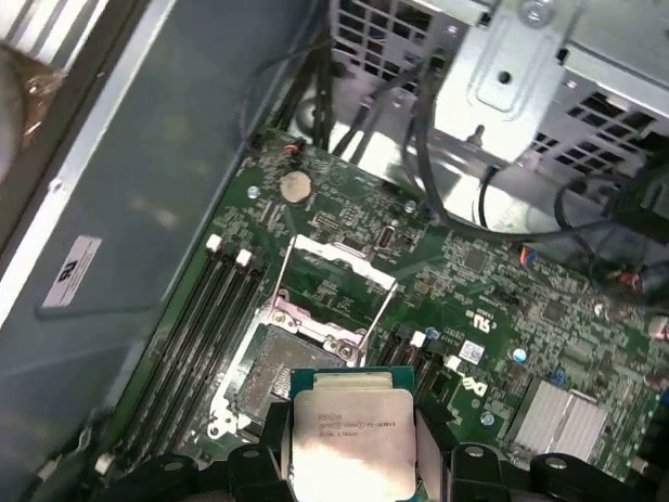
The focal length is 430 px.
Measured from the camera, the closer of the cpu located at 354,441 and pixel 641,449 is the cpu located at 354,441.
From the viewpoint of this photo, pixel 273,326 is 0.27 meters away.
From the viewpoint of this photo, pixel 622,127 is 0.22 meters away.
